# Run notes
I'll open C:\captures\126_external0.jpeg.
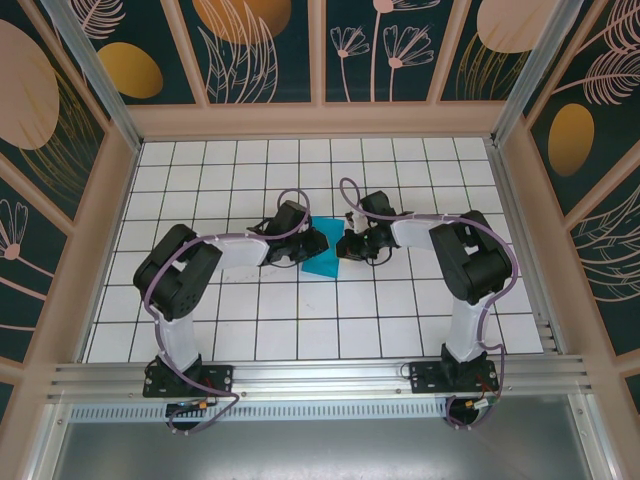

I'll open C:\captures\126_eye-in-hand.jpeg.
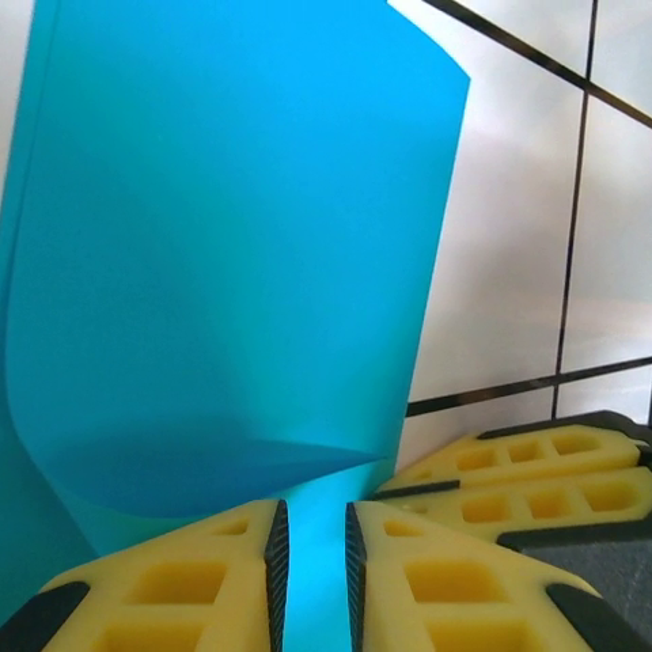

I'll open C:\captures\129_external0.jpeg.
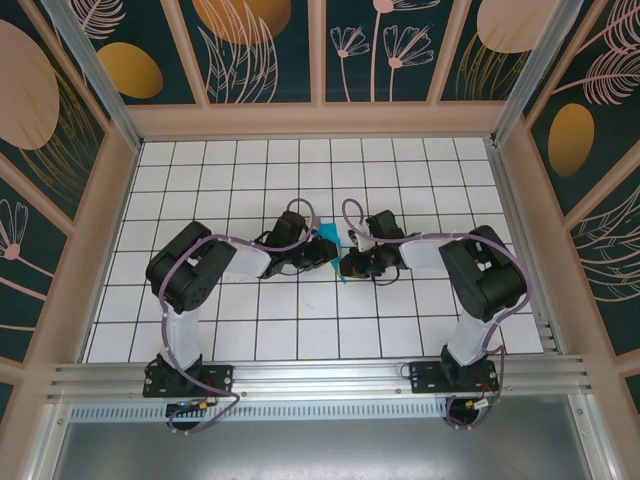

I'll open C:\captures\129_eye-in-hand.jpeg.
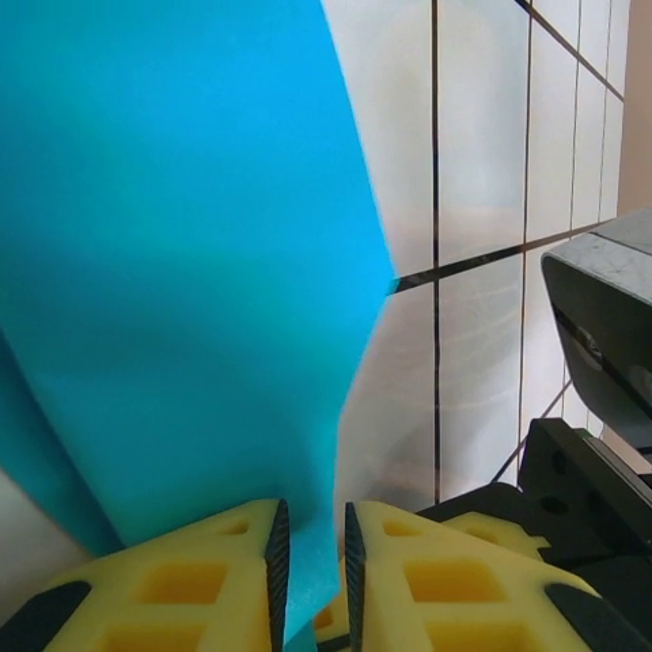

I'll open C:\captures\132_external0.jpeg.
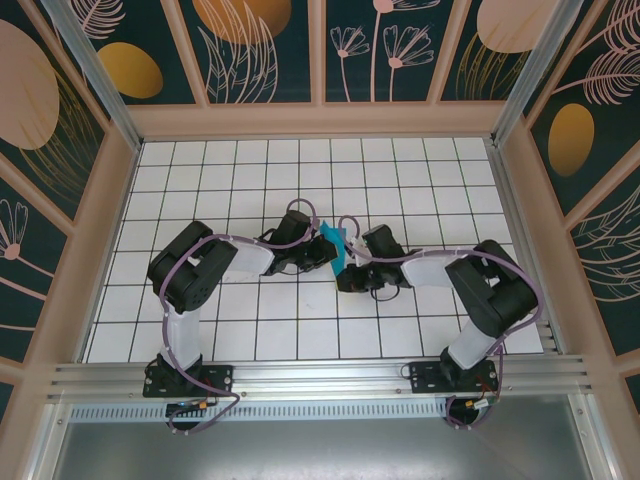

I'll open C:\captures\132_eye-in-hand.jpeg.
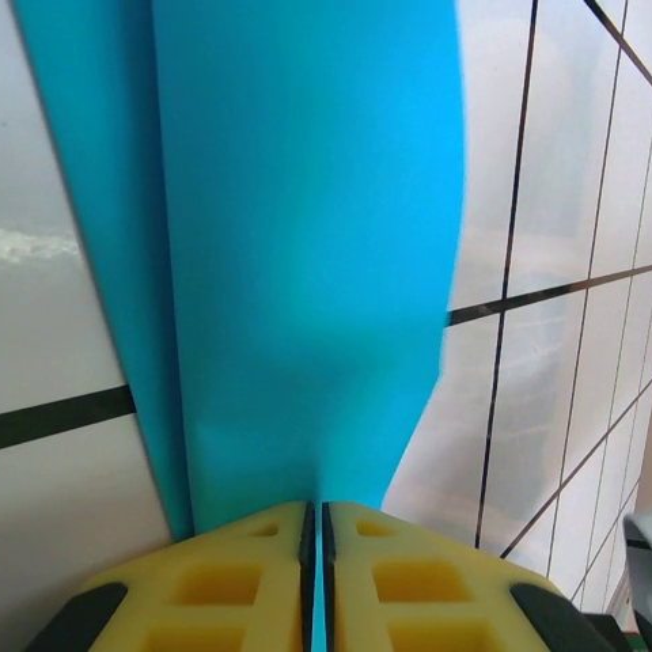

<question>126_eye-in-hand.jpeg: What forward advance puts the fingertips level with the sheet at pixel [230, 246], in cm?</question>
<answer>2.7 centimeters</answer>
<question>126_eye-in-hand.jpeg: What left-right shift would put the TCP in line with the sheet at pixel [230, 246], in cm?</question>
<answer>left by 1.6 centimeters</answer>
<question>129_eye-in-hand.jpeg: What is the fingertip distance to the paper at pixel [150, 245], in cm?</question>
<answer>5.6 centimeters</answer>
